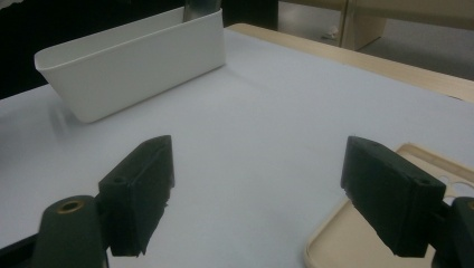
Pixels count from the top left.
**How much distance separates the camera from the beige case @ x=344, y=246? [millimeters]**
189 millimeters

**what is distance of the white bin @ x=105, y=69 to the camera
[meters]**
0.331 meters

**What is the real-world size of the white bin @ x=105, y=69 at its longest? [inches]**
10.1 inches

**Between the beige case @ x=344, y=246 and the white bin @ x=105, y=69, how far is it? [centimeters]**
34.8 centimeters

